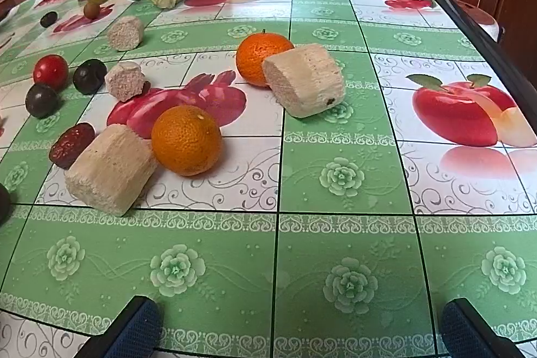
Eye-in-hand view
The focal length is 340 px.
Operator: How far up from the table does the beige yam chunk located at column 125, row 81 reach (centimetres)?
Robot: 2.2 centimetres
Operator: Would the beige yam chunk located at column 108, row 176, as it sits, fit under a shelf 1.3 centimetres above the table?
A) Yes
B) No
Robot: B) No
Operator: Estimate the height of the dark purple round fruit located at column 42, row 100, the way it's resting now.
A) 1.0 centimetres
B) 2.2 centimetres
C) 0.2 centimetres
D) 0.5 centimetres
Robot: B) 2.2 centimetres
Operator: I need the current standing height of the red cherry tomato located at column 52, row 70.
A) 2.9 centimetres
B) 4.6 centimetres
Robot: A) 2.9 centimetres
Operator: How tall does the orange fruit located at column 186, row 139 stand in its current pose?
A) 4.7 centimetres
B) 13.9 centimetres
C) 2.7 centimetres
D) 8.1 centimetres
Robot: C) 2.7 centimetres
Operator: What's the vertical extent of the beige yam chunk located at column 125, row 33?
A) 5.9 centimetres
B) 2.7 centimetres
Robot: B) 2.7 centimetres
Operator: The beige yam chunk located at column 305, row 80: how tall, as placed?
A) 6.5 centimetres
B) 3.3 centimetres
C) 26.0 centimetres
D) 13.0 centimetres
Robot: B) 3.3 centimetres
